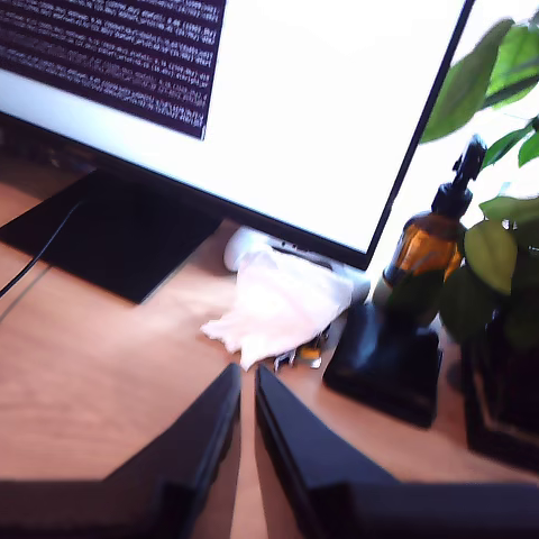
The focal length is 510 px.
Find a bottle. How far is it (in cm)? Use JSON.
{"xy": [427, 247], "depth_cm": 47.2}
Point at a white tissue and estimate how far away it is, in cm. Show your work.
Location: (288, 300)
Endpoints: (245, 367), (307, 262)
Size in the image = sqrt((307 - 245)^2 + (367 - 262)^2) = 122 px
Real size ≈ 11.3 cm
Depth = focal length * real size / size in the image = 510 * 11.3 / 122 = 47.2 cm
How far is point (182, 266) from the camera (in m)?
0.56
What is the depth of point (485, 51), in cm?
31.0
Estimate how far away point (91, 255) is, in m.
0.54
